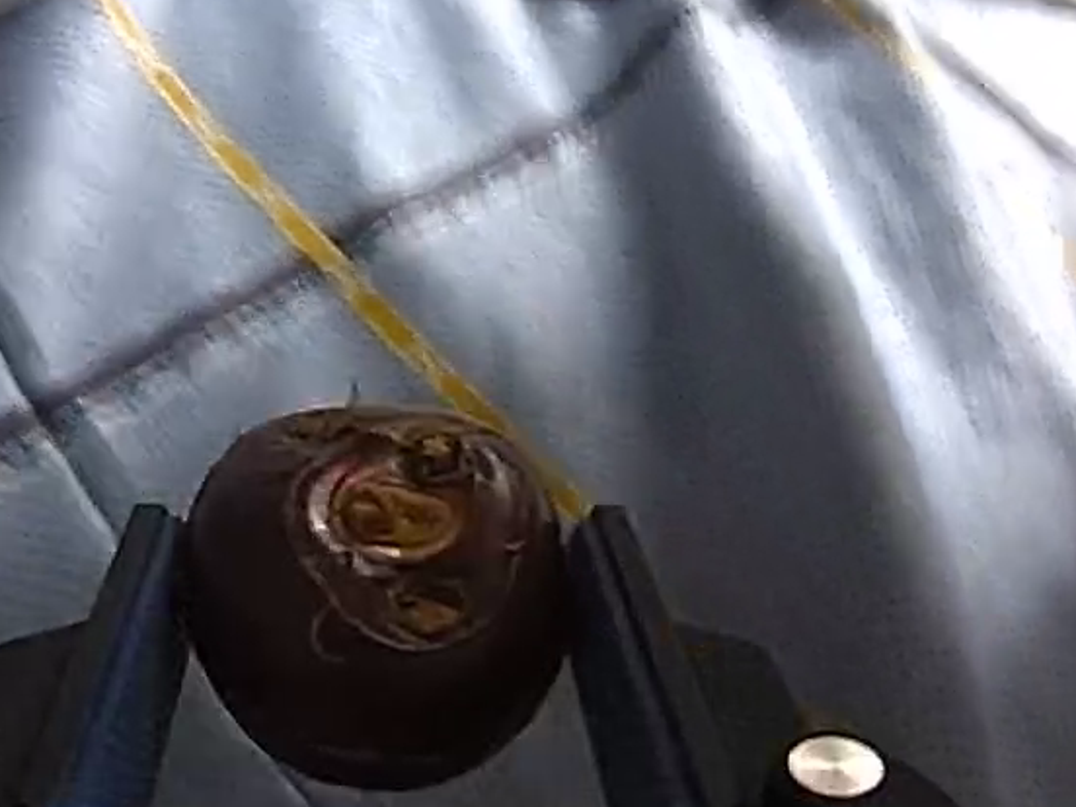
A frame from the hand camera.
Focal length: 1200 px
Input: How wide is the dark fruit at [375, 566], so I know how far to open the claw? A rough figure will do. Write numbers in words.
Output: four centimetres
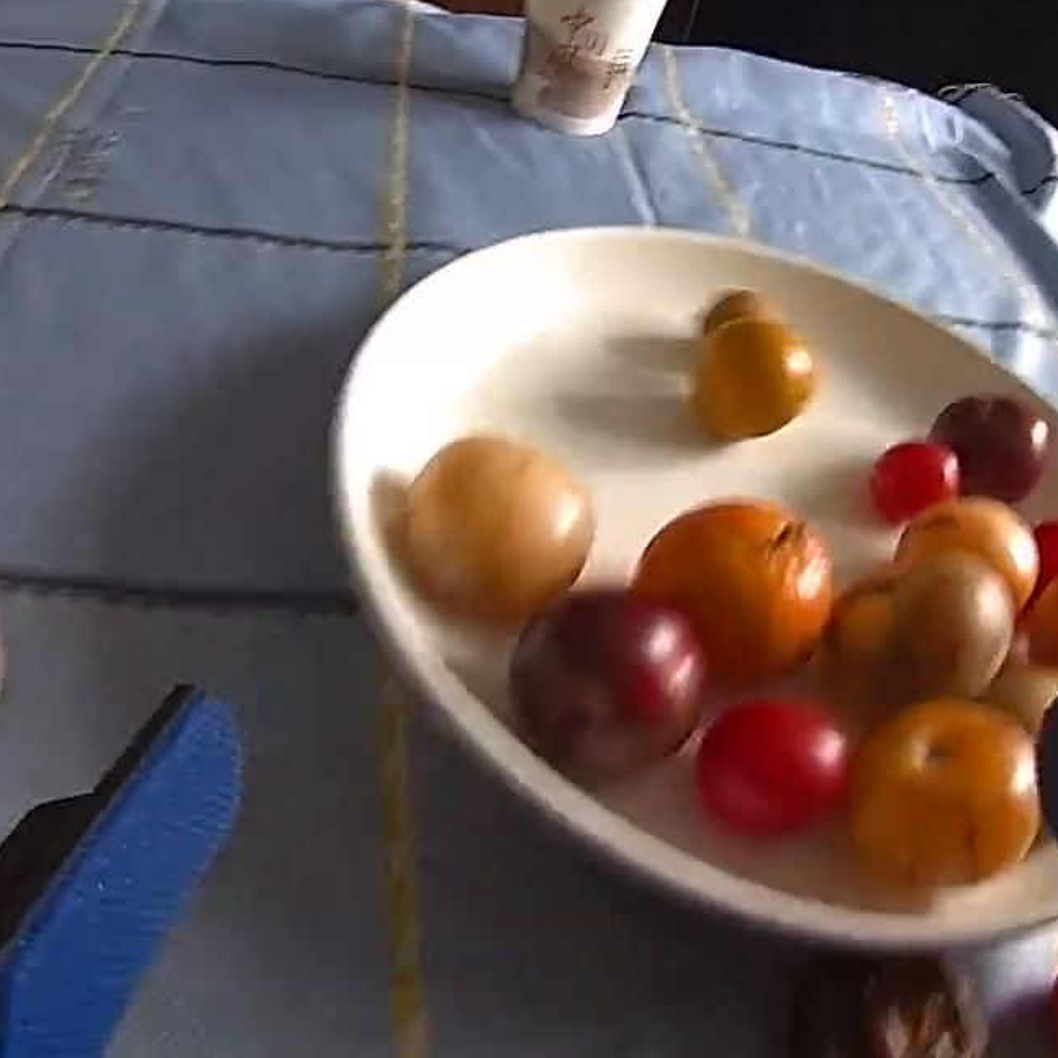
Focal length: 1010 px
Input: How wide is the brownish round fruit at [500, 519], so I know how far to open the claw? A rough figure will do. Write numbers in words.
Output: four centimetres
